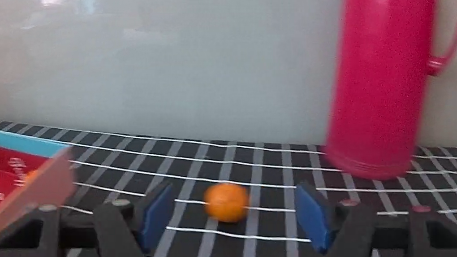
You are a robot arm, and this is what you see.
**Which one would be bigger if you held them side by side, the tall red flask or the small orange seen at (225, 200)?**
The tall red flask.

**Keeping the tall red flask where it is, which way must the small orange seen at (225, 200) be moved to reach it, right or left?**
Right.

**Moving the tall red flask toward the small orange seen at (225, 200): up or down, as seen in the picture?**
Down.

